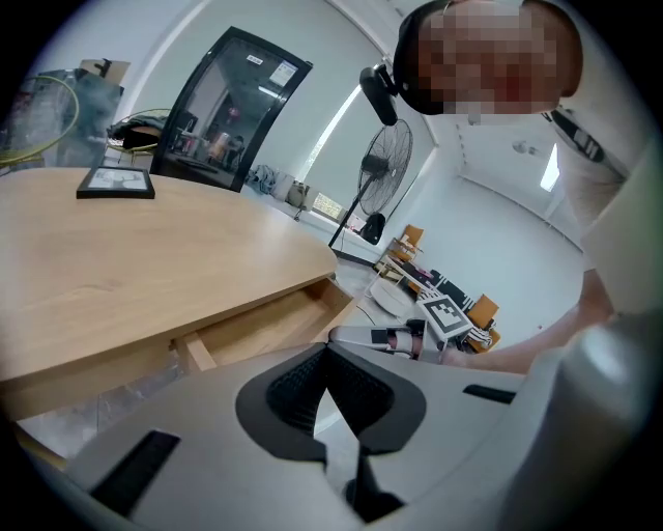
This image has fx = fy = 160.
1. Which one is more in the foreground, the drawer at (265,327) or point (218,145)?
The drawer at (265,327)
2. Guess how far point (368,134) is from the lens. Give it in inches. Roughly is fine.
56in
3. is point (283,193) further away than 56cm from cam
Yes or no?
Yes
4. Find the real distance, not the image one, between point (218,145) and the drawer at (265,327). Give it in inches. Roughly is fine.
25in
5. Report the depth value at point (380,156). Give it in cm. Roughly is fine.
99cm
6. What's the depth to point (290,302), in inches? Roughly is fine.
14in
